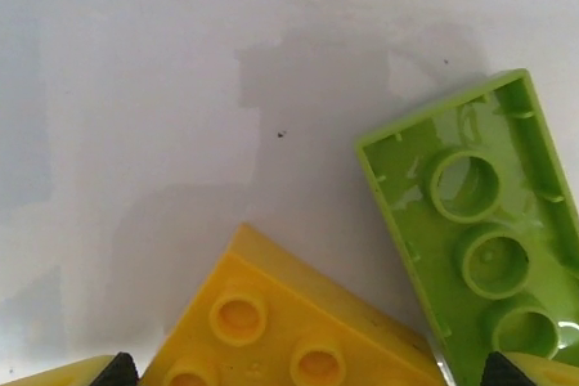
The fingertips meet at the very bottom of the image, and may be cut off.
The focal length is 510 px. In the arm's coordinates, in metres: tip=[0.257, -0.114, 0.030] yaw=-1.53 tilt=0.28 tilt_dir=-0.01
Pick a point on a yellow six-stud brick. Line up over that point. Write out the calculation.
Yellow six-stud brick: pixel (300, 371)
Where the gripper would land: (309, 379)
Gap right in the image ≈ -0.002 m
Gap up in the image ≈ 0.005 m
Image right, in the arm's axes = (cos(yaw), sin(yaw)) = (cos(-1.53), sin(-1.53)) = (0.041, -0.999)
Image up, in the arm's axes = (-sin(yaw), cos(yaw)) = (0.999, 0.041)
Move = gap right * image right + gap up * image up = -0.002 * (0.041, -0.999) + 0.005 * (0.999, 0.041) = (0.005, 0.002) m
New position = tip + move = (0.257, -0.114) + (0.005, 0.002) = (0.262, -0.112) m
Length of the move = sqrt(0.005^2 + 0.002^2) = 0.005 m
Lined up already (within 0.02 m)? 0.005 < 0.02, so yes
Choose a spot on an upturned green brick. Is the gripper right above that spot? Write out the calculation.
Upturned green brick: pixel (493, 256)
Where the gripper would land: (309, 379)
Gap right in the image ≈ 0.034 m
Gap up in the image ≈ 0.022 m
Image right, in the arm's axes = (cos(yaw), sin(yaw)) = (cos(-1.53), sin(-1.53)) = (0.041, -0.999)
Image up, in the arm's axes = (-sin(yaw), cos(yaw)) = (0.999, 0.041)
Move = gap right * image right + gap up * image up = 0.034 * (0.041, -0.999) + 0.022 * (0.999, 0.041) = (0.023, -0.033) m
New position = tip + move = (0.257, -0.114) + (0.023, -0.033) = (0.280, -0.147) m
Length of the move = sqrt(0.023^2 + (-0.033)^2) = 0.040 m
Lined up (within 0.02 m)? 0.040 >= 0.02, so no
